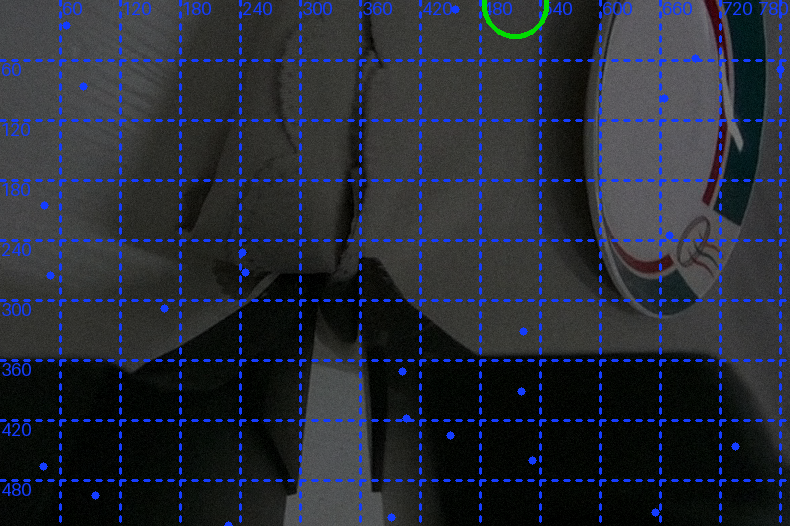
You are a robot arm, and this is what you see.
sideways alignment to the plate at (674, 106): 173 mm to the right
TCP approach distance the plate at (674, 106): 139 mm
